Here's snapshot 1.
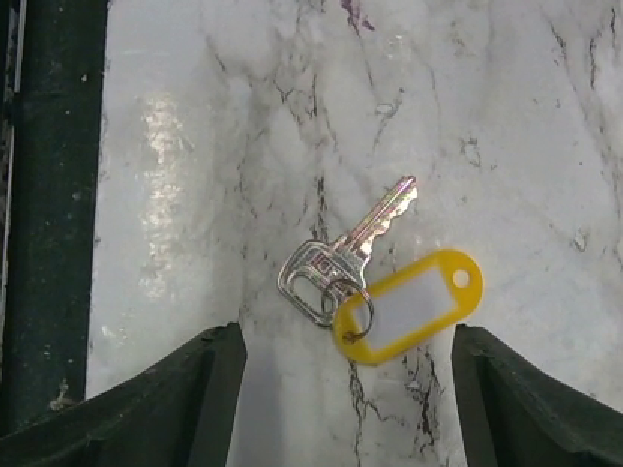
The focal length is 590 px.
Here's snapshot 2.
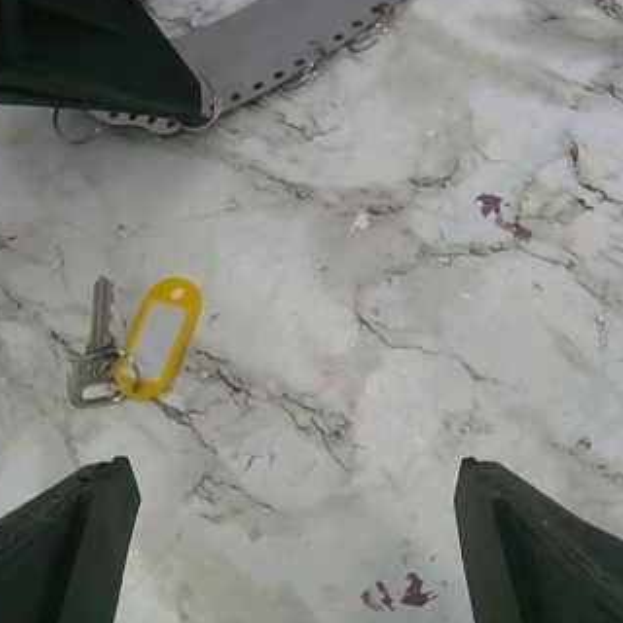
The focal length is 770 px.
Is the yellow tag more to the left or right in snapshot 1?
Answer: Right.
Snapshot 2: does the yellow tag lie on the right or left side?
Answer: Left.
